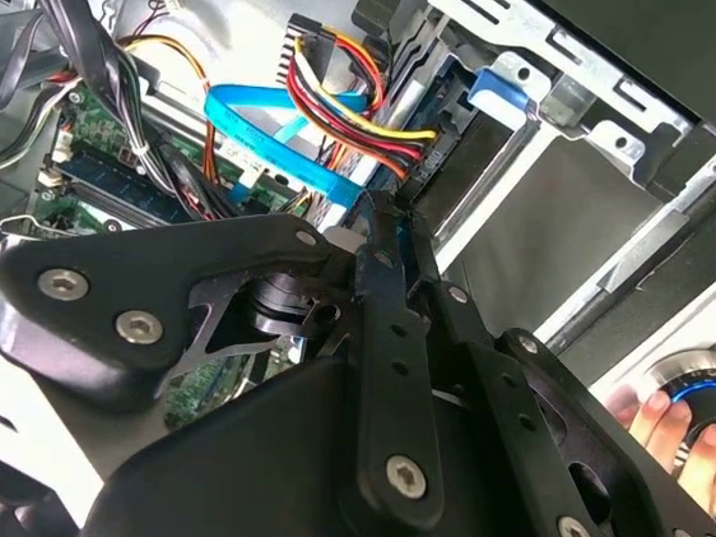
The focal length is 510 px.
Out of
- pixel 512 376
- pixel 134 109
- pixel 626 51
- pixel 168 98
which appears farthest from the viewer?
pixel 168 98

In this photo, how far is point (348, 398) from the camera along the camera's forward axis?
0.254ft

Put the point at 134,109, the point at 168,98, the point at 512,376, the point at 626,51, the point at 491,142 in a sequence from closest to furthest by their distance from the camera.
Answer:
the point at 512,376 < the point at 626,51 < the point at 491,142 < the point at 134,109 < the point at 168,98

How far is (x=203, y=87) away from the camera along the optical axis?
0.898ft

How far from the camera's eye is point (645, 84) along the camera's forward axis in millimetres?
126

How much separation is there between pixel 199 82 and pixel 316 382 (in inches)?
9.47

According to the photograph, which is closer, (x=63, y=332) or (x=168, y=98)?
(x=63, y=332)

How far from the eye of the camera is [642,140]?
0.142m

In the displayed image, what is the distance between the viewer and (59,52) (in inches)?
9.81

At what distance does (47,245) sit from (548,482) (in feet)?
0.265

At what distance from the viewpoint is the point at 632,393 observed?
40.6 cm

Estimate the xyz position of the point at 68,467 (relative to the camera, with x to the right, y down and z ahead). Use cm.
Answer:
(-3.7, 2.5, 6.4)

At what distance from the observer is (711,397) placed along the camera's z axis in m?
0.362

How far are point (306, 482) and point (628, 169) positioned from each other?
0.136 metres

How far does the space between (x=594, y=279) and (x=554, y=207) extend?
0.292 feet

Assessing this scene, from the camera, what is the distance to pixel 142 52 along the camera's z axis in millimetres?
282

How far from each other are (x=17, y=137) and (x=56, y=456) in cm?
31.3

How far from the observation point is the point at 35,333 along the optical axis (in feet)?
0.207

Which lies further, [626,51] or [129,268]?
[626,51]

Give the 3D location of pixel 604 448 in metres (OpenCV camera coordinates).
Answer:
(0.047, 0.034, 0.097)

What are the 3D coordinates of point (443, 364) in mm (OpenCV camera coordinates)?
(18, 20, 107)

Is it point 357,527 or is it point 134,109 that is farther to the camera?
point 134,109

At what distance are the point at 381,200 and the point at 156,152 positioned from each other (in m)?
0.140
